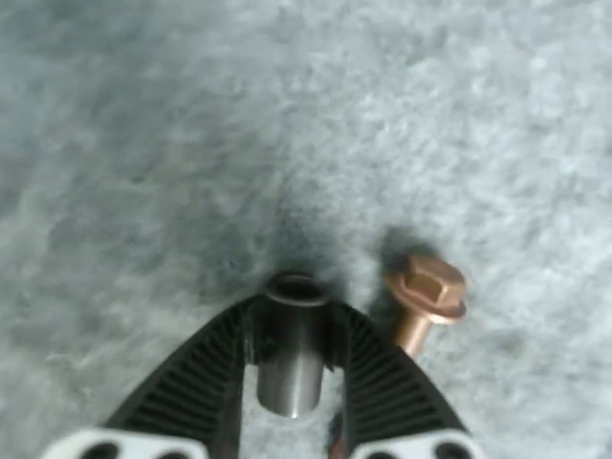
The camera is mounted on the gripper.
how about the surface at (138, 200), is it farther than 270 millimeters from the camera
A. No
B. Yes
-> A
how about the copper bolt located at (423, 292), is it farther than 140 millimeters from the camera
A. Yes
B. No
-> B
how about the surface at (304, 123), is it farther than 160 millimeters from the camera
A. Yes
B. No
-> B
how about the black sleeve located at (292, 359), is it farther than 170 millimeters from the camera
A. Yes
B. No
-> B
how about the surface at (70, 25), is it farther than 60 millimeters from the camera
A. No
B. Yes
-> B
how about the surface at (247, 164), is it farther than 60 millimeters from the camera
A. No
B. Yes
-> B
